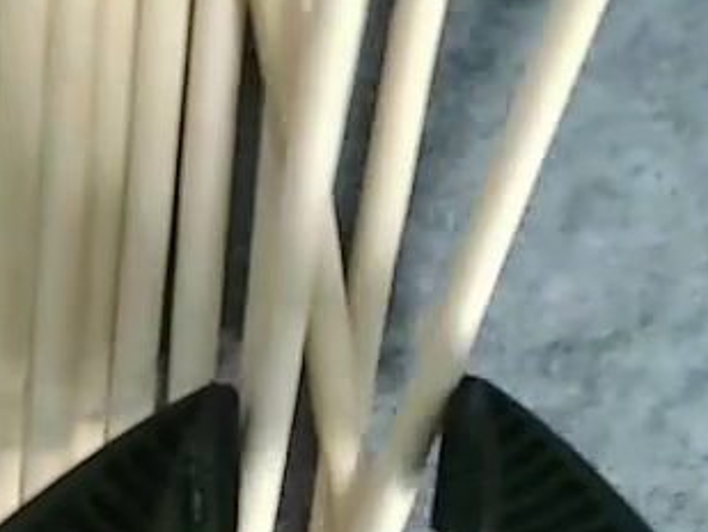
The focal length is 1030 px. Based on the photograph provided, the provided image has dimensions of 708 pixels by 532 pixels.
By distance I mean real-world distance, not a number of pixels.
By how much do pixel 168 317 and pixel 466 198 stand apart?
0.139 ft

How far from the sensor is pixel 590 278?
140 mm

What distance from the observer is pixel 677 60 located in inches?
5.29

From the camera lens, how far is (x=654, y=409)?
0.147 m

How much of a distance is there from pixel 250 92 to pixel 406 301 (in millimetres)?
34

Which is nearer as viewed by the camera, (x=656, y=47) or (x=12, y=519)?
(x=12, y=519)

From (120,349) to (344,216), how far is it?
3.4 cm

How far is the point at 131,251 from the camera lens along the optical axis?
0.130 meters

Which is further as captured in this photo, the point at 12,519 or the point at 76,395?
the point at 76,395

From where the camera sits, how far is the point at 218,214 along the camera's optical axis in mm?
130

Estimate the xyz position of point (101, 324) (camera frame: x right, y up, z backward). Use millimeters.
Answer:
(-33, -8, -134)

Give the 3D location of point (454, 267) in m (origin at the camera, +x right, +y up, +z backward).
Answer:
(0.012, 0.000, -0.129)

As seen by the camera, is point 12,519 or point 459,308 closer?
point 12,519

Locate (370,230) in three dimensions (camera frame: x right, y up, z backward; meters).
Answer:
(0.002, 0.004, -0.130)

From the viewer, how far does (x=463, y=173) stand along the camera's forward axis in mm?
134

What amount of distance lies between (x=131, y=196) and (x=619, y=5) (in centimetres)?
6.6

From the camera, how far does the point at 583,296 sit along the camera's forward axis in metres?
0.141

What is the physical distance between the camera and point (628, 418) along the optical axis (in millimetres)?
146

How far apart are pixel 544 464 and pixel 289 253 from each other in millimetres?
39

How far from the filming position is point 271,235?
0.127 meters

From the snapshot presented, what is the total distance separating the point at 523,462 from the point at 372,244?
0.034 m
